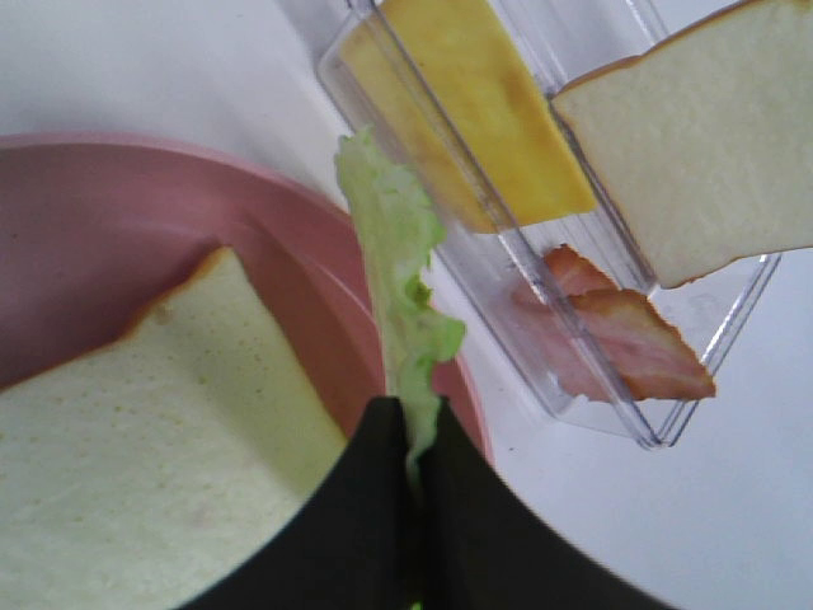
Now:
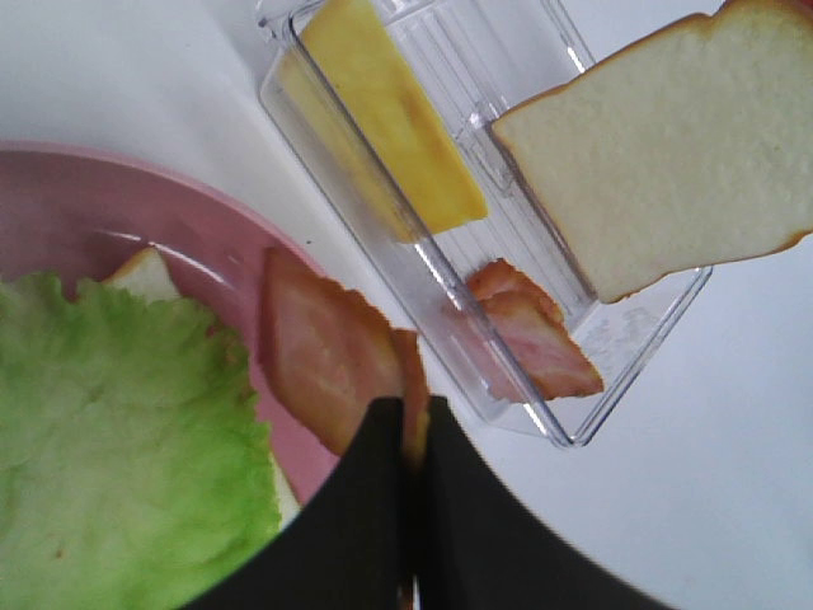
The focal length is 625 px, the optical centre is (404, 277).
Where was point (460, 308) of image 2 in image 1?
[545, 303]
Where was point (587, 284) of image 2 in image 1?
[646, 267]
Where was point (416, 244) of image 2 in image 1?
[499, 236]
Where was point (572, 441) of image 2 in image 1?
[659, 441]
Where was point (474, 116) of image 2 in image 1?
hidden
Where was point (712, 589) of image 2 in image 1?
[762, 572]
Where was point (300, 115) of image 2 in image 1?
[367, 94]
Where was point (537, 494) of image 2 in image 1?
[602, 488]
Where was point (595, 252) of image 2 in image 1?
[657, 235]
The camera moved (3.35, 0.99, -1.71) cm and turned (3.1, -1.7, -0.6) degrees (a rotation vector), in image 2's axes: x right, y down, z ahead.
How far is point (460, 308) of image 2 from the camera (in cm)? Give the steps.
Same point in image 1: (545, 303)
Lens distortion: small
Corrected for the turn = (545, 303) rotated by (-3.1, 1.7, 0.6) degrees = (565, 339)
Disparity in x = 565 - 460 = 105 px
Pixels from centre = 565 - 404 = 161 px
Depth = (focal length * move right - pixels from centre * move ahead) / disparity = (625 * 3.35 - 161 * (-1.71)) / 105 = (2093.75 - (-275.31)) / 105 = 2369.06 / 105 = 22.6 cm
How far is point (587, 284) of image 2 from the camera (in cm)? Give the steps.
Same point in image 1: (646, 267)
Lens distortion: small
Corrected for the turn = (646, 267) rotated by (-3.1, 1.7, 0.6) degrees = (668, 304)
Disparity in x = 668 - 587 = 81 px
Pixels from centre = 668 - 404 = 264 px
Depth = (focal length * move right - pixels from centre * move ahead) / disparity = (625 * 3.35 - 264 * (-1.71)) / 81 = (2093.75 - (-451.44)) / 81 = 2545.19 / 81 = 31.4 cm
